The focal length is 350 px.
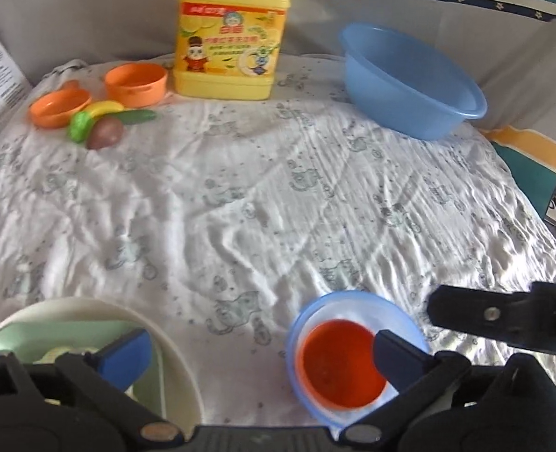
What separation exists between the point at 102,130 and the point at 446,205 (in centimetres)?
43.7

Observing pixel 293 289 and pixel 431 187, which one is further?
pixel 431 187

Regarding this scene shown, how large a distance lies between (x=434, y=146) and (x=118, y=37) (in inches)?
22.75

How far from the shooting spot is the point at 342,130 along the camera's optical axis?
482 mm

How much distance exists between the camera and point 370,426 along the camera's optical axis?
6.2 cm

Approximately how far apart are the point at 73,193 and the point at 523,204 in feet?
2.07

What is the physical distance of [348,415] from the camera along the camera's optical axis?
0.18m

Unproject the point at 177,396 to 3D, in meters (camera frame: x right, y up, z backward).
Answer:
(-0.063, -0.107, -0.193)

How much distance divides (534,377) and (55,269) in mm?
320

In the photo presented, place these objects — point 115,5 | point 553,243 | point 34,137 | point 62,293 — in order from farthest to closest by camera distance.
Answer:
point 115,5 > point 553,243 > point 34,137 > point 62,293

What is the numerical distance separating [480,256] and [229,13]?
0.43m

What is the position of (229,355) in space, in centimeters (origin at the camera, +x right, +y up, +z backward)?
(-3.5, -9.4, -23.9)

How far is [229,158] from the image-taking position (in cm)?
39.1

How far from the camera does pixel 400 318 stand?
23.9 centimetres

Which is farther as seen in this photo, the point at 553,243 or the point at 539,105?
the point at 539,105

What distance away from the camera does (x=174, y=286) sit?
0.875 feet

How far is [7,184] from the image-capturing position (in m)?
0.31

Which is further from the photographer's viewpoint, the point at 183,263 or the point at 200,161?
the point at 200,161

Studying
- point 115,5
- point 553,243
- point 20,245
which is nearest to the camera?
point 20,245

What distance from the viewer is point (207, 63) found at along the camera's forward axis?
0.44 meters

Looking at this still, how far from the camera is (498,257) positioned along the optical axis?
0.36 meters

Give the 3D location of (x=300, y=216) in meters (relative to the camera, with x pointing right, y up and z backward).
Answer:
(0.022, 0.010, -0.351)

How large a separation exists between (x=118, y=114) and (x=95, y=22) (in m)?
0.27
